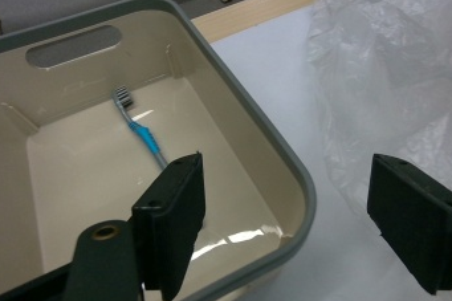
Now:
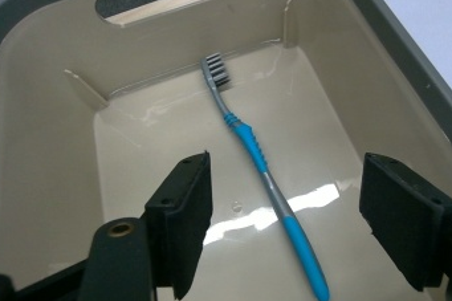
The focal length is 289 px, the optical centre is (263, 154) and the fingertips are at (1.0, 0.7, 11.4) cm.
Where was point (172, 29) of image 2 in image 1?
[86, 70]
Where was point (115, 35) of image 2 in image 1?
[42, 76]
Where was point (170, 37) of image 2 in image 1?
[85, 76]
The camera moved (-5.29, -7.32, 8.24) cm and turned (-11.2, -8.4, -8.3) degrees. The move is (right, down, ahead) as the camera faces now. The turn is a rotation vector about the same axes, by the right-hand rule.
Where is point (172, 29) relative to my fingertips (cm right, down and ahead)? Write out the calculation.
In image 1: (86, 70)
Lens distortion: small
Without the rotation = (86, 70) rotated by (11.2, 8.4, 8.3) degrees = (145, -9)
Shift in y = -9 - 29 = -38 px
Pixels from centre = -9 - 154 = -163 px
Depth = (focal length × move down - pixels from centre × move ahead) / shift = (289 × (-7.32) - (-163) × 8.24) / (-38) = (-2115.48 - (-1343.12)) / (-38) = -772.36 / (-38) = 20.3 cm
Right of the camera = (x - centre x) × depth / focal length = (172 - 263) × 20.3 / 289 = -6.4 cm
Down from the camera = (y - centre y) × depth / focal length = (29 - 154) × 20.3 / 289 = -8.8 cm
Offset = (right, down, depth) - fingertips = (-6.4, -8.8, 20.3) - (1.0, 0.7, 11.4) = (-7.4, -9.5, 8.9) cm
If I closed now, would that point be between the fingertips? no
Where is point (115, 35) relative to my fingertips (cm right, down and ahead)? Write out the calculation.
In image 1: (42, 76)
Lens distortion: small
Without the rotation = (42, 76) rotated by (11.2, 8.4, 8.3) degrees = (105, -7)
Shift in y = -7 - 35 = -42 px
Pixels from centre = -7 - 154 = -161 px
Depth = (focal length × move down - pixels from centre × move ahead) / shift = (289 × (-7.32) - (-161) × 8.24) / (-42) = (-2115.48 - (-1326.64)) / (-42) = -788.84 / (-42) = 18.8 cm
Right of the camera = (x - centre x) × depth / focal length = (115 - 263) × 18.8 / 289 = -9.6 cm
Down from the camera = (y - centre y) × depth / focal length = (35 - 154) × 18.8 / 289 = -7.7 cm
Offset = (right, down, depth) - fingertips = (-9.6, -7.7, 18.8) - (1.0, 0.7, 11.4) = (-10.6, -8.4, 7.4) cm
If I closed now, would that point be between the fingertips? no
